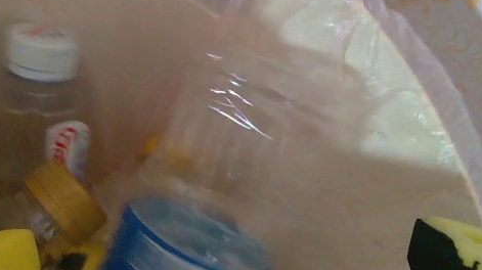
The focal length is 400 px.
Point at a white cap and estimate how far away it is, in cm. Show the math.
Location: (41, 50)
Edges: (39, 81), (45, 24)
Size in pixels = sqrt((45 - 39)**2 + (81 - 24)**2) = 57 px
Actual size ~ 2.7 cm
Depth = focal length * actual size / size in pixels = 400 * 2.7 / 57 = 18.9 cm
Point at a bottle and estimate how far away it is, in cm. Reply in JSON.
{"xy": [34, 100], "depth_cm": 19.2}
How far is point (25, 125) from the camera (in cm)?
19.4
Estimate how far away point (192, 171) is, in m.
0.233
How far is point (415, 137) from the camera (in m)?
0.146
